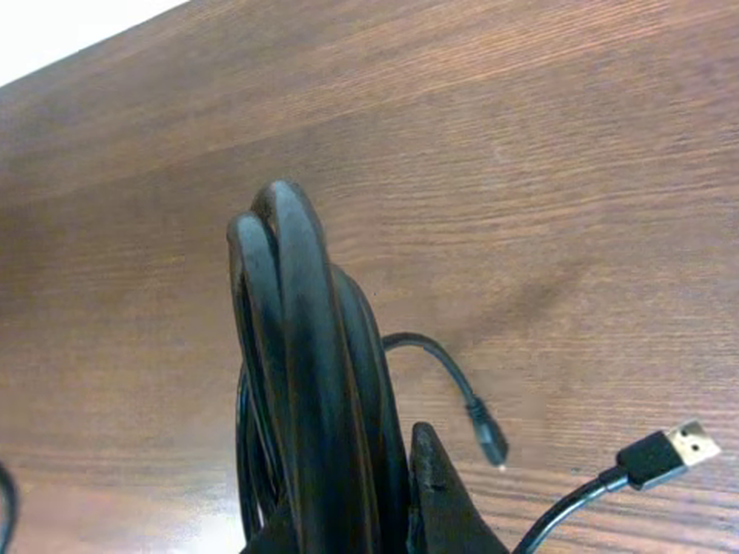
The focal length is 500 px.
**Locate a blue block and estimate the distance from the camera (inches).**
No blue block in view, so I can't say.

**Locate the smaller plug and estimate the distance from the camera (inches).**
[493, 447], 11.5 in

